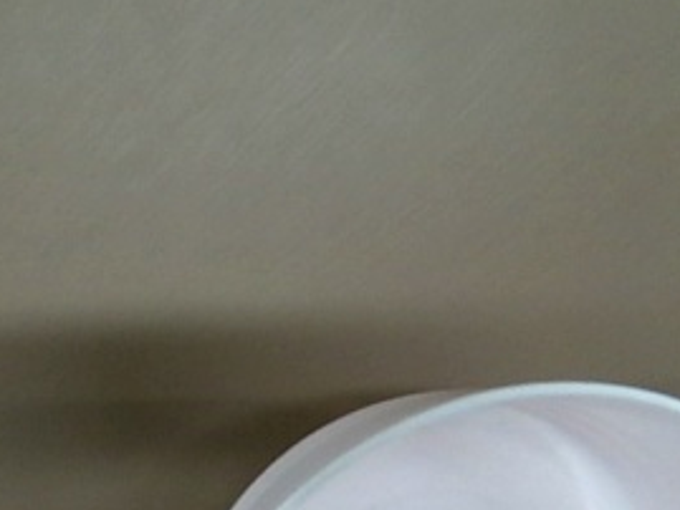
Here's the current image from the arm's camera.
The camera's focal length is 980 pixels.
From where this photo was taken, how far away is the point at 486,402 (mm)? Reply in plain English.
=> Estimated at 150 millimeters.
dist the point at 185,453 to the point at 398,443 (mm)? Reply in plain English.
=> It's about 45 millimeters.
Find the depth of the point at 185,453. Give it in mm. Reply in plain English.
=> 205 millimeters or so.
